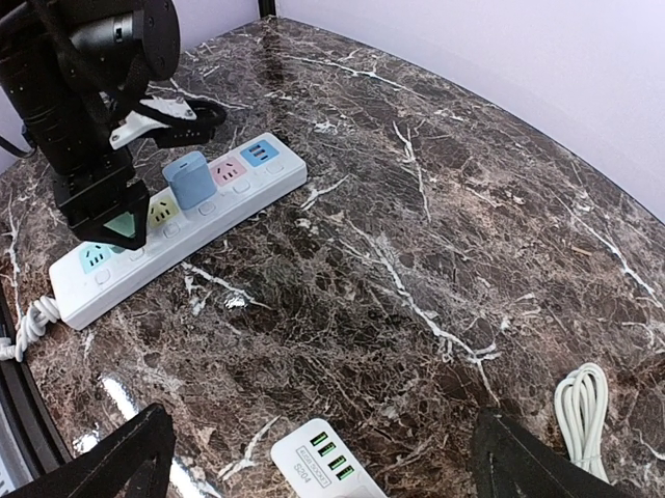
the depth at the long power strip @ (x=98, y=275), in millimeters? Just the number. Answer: 301
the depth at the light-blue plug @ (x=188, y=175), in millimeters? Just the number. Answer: 314
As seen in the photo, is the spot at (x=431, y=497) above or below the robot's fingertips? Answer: below
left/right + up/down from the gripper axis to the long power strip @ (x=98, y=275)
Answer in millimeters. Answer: left 221, down 65
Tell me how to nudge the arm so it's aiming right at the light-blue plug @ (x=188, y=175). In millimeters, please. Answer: left 127, up 15
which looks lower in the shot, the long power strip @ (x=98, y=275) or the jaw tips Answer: the jaw tips
